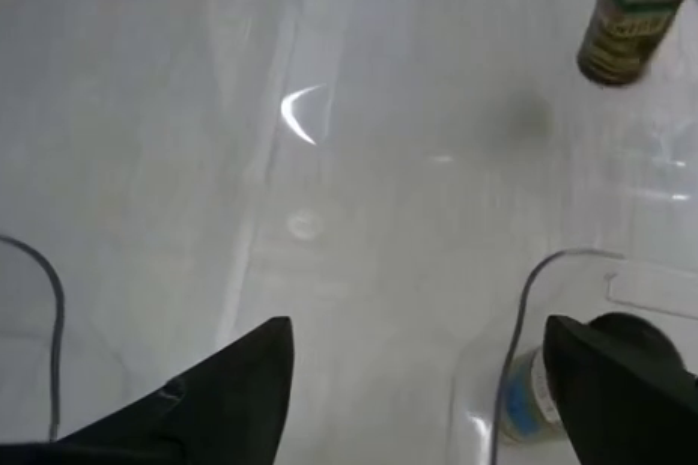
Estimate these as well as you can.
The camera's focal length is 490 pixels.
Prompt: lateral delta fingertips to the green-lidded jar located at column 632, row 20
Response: Right: 137 mm

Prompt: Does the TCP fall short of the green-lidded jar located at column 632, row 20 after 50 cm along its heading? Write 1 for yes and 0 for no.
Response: 0

